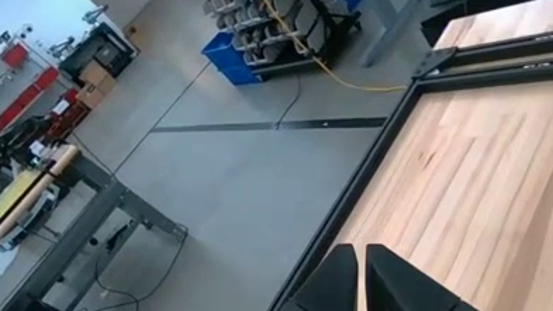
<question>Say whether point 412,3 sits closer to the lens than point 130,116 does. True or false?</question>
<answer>true</answer>
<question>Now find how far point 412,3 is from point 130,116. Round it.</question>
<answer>3.8 m</answer>
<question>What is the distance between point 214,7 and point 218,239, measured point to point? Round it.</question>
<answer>1.8 m</answer>
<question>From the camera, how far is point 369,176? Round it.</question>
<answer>0.7 m</answer>
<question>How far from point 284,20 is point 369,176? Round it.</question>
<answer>2.6 m</answer>
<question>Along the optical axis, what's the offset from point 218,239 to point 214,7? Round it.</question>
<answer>0.8 m</answer>
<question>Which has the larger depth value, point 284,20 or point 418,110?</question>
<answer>point 284,20</answer>
